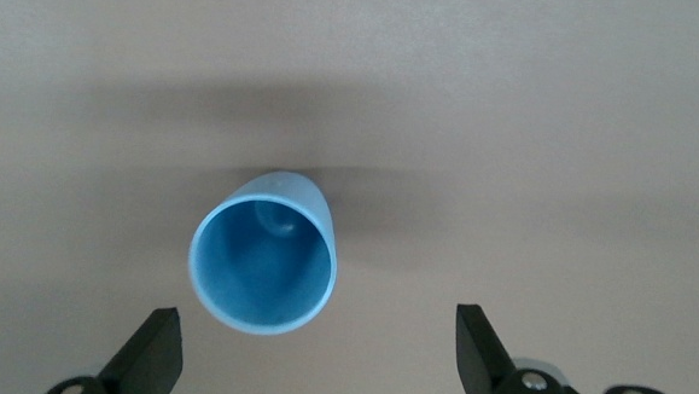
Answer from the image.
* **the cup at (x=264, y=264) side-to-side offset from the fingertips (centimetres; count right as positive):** -4.5
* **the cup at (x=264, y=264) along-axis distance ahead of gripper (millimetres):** 148
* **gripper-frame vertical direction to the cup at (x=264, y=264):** down
